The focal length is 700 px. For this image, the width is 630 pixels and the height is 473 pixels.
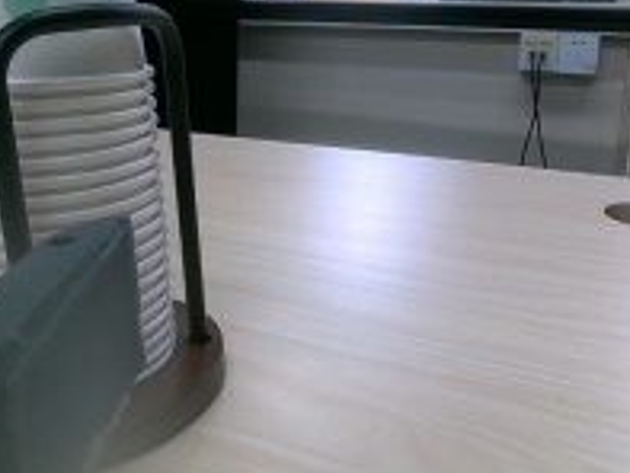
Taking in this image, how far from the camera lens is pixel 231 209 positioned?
1.421 feet

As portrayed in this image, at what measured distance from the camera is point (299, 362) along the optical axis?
0.263 metres

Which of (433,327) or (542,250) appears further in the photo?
(542,250)

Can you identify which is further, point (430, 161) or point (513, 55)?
point (513, 55)

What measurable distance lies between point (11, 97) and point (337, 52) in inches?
61.52

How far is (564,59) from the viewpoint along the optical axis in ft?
4.947

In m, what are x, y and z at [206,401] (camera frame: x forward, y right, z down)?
(0.235, -0.036, 0.054)

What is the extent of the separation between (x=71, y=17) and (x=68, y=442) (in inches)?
5.15

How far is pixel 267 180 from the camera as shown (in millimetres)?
493

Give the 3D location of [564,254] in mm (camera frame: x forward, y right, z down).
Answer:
(358, 131, 9)

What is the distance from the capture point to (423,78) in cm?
162.6

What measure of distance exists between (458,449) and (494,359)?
0.188 ft

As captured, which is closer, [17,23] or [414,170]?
[17,23]

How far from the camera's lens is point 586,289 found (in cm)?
31.6

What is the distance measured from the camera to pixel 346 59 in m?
1.683

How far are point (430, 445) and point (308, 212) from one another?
0.229 m

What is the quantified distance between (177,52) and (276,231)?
0.615 feet

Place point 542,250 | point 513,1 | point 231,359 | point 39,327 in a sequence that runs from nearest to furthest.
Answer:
1. point 39,327
2. point 231,359
3. point 542,250
4. point 513,1

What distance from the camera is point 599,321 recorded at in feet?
0.943

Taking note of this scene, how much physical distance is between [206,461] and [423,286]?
0.484 ft

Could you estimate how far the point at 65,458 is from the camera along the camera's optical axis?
0.078 meters

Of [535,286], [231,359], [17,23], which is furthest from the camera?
[535,286]

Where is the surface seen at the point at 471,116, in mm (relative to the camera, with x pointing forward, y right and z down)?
(1613, 371, -283)
